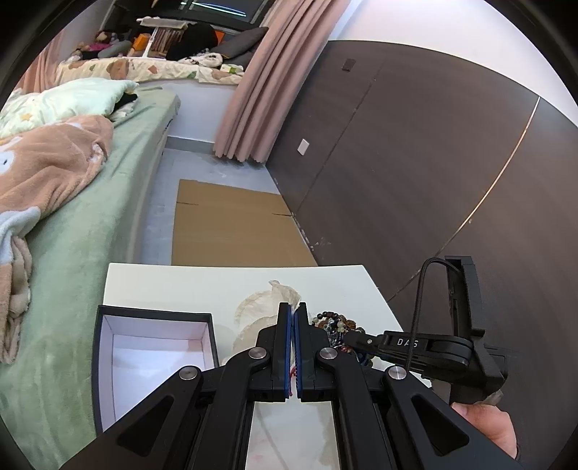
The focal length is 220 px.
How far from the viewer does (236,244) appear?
38.49 inches

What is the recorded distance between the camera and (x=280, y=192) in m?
1.487

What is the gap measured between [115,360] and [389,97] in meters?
1.145

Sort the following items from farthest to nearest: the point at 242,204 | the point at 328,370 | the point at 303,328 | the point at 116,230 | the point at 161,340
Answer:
the point at 242,204
the point at 116,230
the point at 161,340
the point at 303,328
the point at 328,370

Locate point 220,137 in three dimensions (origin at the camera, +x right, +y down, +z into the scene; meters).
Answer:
(-0.482, -0.776, 1.325)

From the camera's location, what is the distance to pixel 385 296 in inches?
30.15

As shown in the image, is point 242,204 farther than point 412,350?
Yes

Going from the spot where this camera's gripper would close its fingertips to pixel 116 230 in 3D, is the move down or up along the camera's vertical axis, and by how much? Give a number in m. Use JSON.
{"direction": "up", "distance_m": 0.068}

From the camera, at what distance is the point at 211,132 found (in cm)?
140.0

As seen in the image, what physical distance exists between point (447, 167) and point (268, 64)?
3.923 ft

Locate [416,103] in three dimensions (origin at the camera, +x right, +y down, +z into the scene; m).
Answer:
(0.496, -0.584, 0.626)

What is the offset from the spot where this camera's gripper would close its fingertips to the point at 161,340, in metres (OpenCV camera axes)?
(-0.130, 0.055, 0.054)

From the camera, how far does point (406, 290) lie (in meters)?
0.693

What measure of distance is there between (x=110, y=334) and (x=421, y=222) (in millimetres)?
816

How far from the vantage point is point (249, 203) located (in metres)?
1.252

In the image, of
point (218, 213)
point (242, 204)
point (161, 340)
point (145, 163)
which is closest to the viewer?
point (161, 340)

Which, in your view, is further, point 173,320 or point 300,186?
point 300,186

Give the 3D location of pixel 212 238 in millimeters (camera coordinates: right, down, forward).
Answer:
(-344, -58, 942)

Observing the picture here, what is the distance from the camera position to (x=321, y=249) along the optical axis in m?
1.099

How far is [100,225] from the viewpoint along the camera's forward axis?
242 mm

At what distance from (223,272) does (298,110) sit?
1.472 m

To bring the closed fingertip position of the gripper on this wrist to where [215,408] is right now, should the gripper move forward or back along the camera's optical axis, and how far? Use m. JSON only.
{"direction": "back", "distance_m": 0.081}

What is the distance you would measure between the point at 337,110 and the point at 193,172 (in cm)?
93.5

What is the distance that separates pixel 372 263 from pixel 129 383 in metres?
0.840

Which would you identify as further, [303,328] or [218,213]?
[218,213]

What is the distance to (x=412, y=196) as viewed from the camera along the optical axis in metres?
0.688

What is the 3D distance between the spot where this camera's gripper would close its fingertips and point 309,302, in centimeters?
19.4
